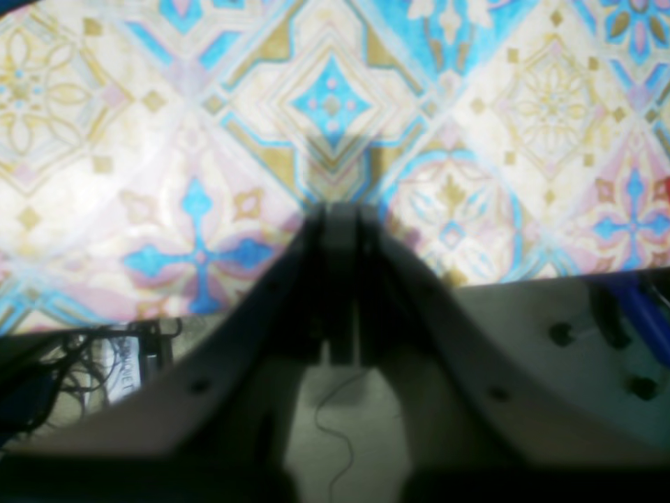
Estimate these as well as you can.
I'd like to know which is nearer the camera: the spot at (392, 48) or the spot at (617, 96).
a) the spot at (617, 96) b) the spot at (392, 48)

b

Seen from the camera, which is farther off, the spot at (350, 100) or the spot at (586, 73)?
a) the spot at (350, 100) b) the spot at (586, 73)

b

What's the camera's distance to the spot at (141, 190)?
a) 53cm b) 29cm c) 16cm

c

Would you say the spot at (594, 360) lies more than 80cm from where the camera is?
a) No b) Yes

b

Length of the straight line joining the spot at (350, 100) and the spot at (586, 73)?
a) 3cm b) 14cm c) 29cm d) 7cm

b

